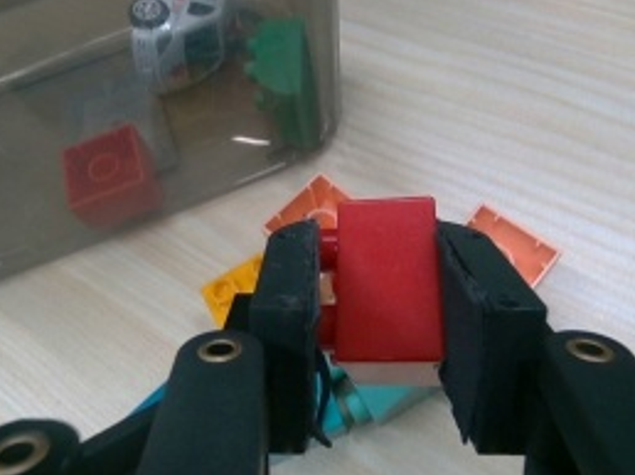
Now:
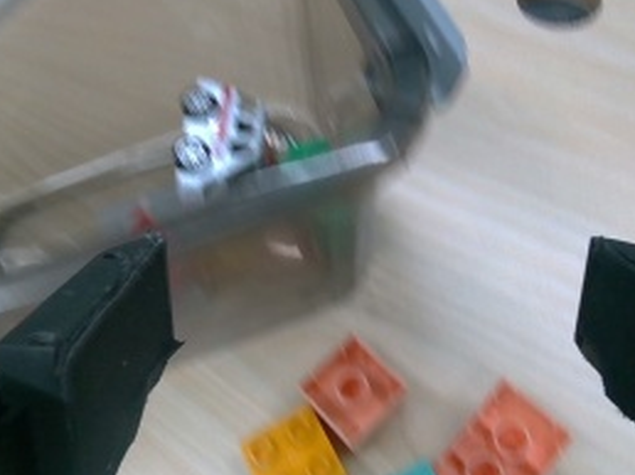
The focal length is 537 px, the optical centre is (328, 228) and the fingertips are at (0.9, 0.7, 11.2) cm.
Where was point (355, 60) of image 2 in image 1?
out of view
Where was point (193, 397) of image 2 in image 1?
[154, 261]
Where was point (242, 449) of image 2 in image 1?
[202, 296]
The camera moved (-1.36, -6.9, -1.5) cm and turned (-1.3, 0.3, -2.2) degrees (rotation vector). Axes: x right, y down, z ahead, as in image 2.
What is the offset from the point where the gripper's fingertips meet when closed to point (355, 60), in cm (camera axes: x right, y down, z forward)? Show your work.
In image 1: out of view, so can't triangulate
Estimated depth: about 17.7 cm
Right of the camera = (x - centre x) * depth / focal length = (355 - 328) * 17.7 / 537 = 0.9 cm
Down from the camera = (y - centre y) * depth / focal length = (60 - 228) * 17.7 / 537 = -5.5 cm
Offset = (right, down, depth) - fingertips = (0.9, -5.5, 17.7) - (0.9, 0.7, 11.2) = (0.0, -6.2, 6.5) cm
Between the fingers? no
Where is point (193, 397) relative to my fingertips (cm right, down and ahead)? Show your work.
In image 1: (154, 261)
Lens distortion: small
With the camera's turn undone = (154, 261) rotated by (1.3, -0.3, 2.2) degrees = (150, 242)
Disparity in y = 242 - 397 = -155 px
Pixels from centre = 242 - 228 = 14 px
Depth = (focal length * move down - pixels from centre * move ahead) / disparity = (537 * (-6.9) - 14 * (-1.5)) / (-155) = (-3705.3 - (-21)) / (-155) = -3684.3 / (-155) = 23.8 cm
Right of the camera = (x - centre x) * depth / focal length = (193 - 328) * 23.8 / 537 = -6.0 cm
Down from the camera = (y - centre y) * depth / focal length = (397 - 228) * 23.8 / 537 = 7.5 cm
Offset = (right, down, depth) - fingertips = (-6.0, 7.5, 23.8) - (0.9, 0.7, 11.2) = (-6.9, 6.8, 12.6) cm
Between the fingers? no
